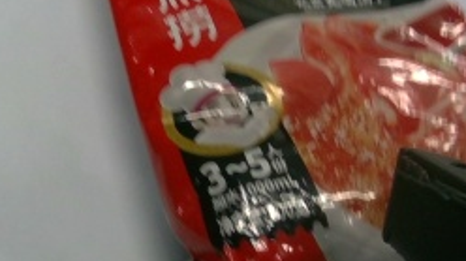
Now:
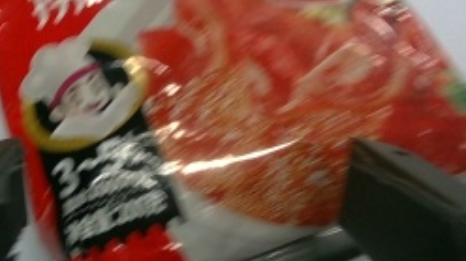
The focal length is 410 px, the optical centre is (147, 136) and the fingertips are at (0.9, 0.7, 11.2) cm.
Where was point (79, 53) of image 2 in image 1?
[216, 73]
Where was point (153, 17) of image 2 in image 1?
[279, 50]
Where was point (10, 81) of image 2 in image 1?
[149, 92]
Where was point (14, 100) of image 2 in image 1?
[154, 108]
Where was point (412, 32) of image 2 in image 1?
out of view
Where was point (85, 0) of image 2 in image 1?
[215, 30]
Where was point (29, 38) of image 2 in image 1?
[165, 57]
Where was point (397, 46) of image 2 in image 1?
out of view
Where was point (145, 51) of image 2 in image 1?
[278, 77]
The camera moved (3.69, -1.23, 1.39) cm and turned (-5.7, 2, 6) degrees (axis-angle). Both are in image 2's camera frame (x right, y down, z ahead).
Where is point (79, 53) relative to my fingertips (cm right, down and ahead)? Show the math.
Same point in image 1: (216, 73)
Lens distortion: small
With the camera's turn undone = (216, 73) rotated by (5.7, -2, -6) degrees = (193, 25)
Parallax in x = 193 − 79 = 114 px
Pixels from centre = 193 − 147 = 46 px
Depth = (focal length × move right − pixels from centre × move ahead) ÷ parallax = (410 × 3.69 − 46 × 1.39) ÷ 114 = (1512.9 − 63.94) ÷ 114 = 1448.96 ÷ 114 = 12.7 cm
Right of the camera = (x − centre x) × depth ÷ focal length = (79 − 147) × 12.7 ÷ 410 = -2.1 cm
Down from the camera = (y − centre y) × depth ÷ focal length = (53 − 136) × 12.7 ÷ 410 = -2.6 cm
From the fingertips = (right, down, depth) − fingertips = (-2.1, -2.6, 12.7) − (0.9, 0.7, 11.2) = (-3.0, -3.3, 1.5) cm
Is that point where the fingertips would close? no
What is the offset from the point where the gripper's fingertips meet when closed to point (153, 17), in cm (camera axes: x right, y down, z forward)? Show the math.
Same point in image 1: (279, 50)
Lens distortion: small
With the camera's turn undone = (279, 50) rotated by (5.7, -2, -6) degrees = (255, -5)
Parallax in x = 255 − 153 = 102 px
Pixels from centre = 255 − 147 = 108 px
Depth = (focal length × move right − pixels from centre × move ahead) ÷ parallax = (410 × 3.69 − 108 × 1.39) ÷ 102 = (1512.9 − 150.12) ÷ 102 = 1362.78 ÷ 102 = 13.4 cm
Right of the camera = (x − centre x) × depth ÷ focal length = (153 − 147) × 13.4 ÷ 410 = 0.2 cm
Down from the camera = (y − centre y) × depth ÷ focal length = (17 − 136) × 13.4 ÷ 410 = -3.9 cm
From the fingertips = (right, down, depth) − fingertips = (0.2, -3.9, 13.4) − (0.9, 0.7, 11.2) = (-0.7, -4.6, 2.2) cm
Is that point where the fingertips would close? no
